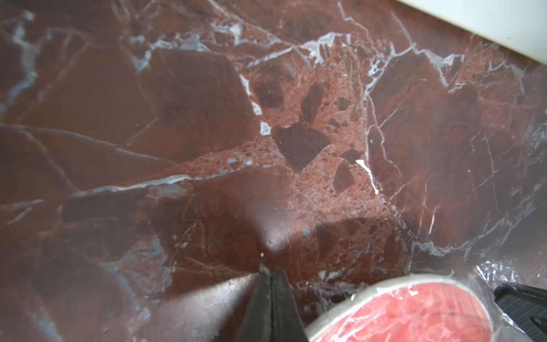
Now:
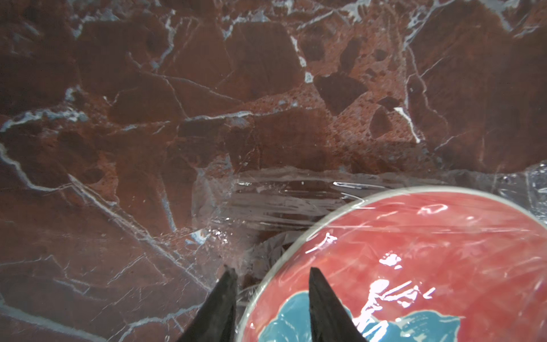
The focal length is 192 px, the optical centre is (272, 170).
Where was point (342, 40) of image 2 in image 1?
[303, 84]
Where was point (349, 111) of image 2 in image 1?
[312, 167]
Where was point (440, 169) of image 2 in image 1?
[394, 216]
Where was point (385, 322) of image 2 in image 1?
out of view
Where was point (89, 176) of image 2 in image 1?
out of view
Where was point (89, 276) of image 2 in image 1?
out of view
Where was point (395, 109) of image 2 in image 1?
[357, 161]
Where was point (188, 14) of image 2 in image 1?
[63, 24]
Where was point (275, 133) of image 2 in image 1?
[224, 201]
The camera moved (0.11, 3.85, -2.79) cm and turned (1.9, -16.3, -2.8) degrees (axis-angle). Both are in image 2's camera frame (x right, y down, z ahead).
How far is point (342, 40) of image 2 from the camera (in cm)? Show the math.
Same point in image 1: (303, 84)
Lens distortion: small, but non-square pixels can throw off triangulation
Depth ≈ 11.6 cm
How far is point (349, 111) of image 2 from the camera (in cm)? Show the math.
Same point in image 1: (312, 167)
Lens distortion: small
Without the rotation = (312, 167) rotated by (-1.9, 16.3, 2.8) degrees = (374, 177)
Parallax in y = 177 - 111 = 66 px
Pixels from centre = 177 - 170 = 7 px
Depth = (focal length * move down - pixels from centre * move ahead) / parallax = (192 * 3.85 - 7 * (-2.79)) / 66 = (739.2 - (-19.53)) / 66 = 758.73 / 66 = 11.5 cm
